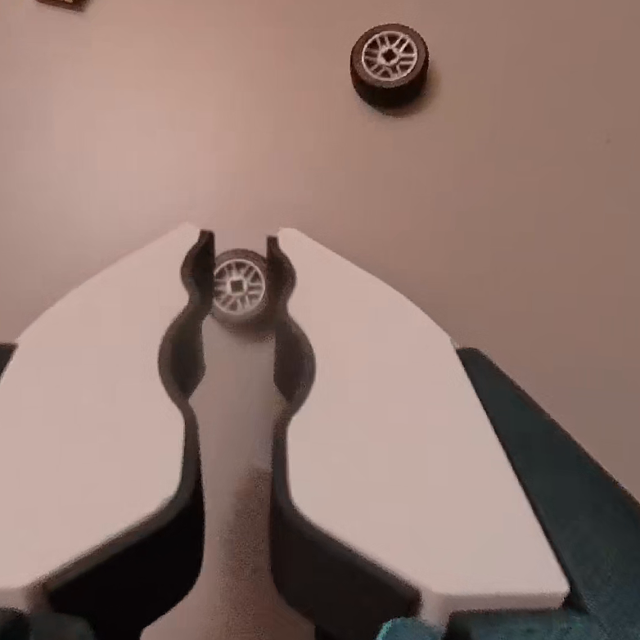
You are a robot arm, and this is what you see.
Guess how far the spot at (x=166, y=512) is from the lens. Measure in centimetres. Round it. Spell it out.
Seven centimetres
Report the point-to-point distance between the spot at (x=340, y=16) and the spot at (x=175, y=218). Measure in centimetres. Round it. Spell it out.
Eight centimetres
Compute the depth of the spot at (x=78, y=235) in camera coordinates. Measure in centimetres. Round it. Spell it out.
Eighteen centimetres
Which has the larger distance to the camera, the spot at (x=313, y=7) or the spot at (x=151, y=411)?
The spot at (x=313, y=7)
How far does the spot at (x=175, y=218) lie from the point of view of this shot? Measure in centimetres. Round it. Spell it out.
Eighteen centimetres
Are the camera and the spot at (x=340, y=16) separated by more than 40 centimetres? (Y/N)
N
